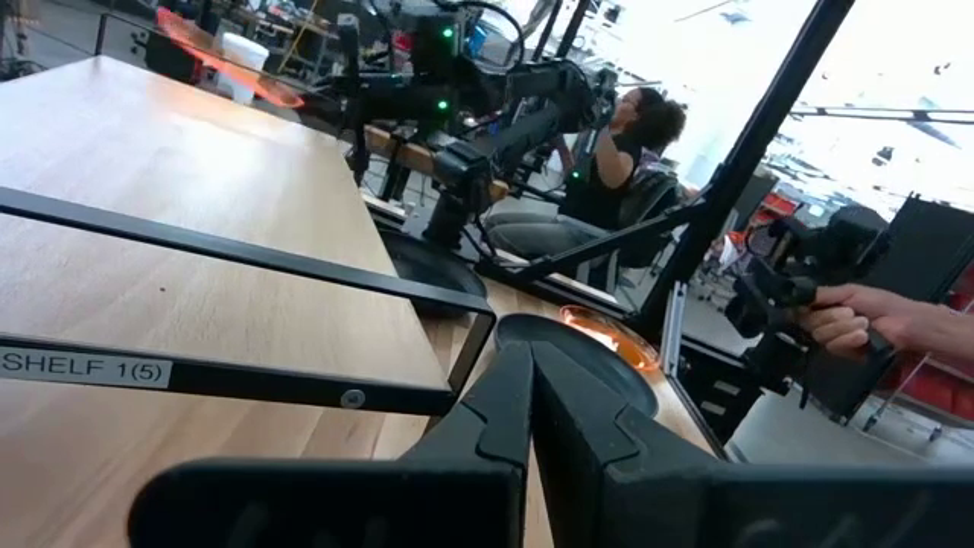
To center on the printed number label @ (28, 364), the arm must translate left.
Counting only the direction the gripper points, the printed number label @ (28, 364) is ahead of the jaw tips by 0.008 m.
